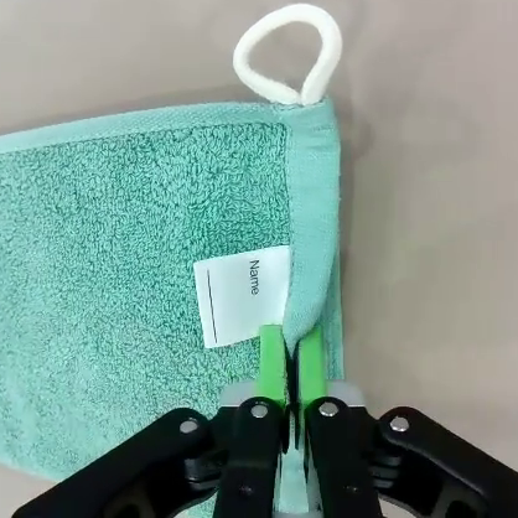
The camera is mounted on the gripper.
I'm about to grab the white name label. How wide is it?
0.029 meters
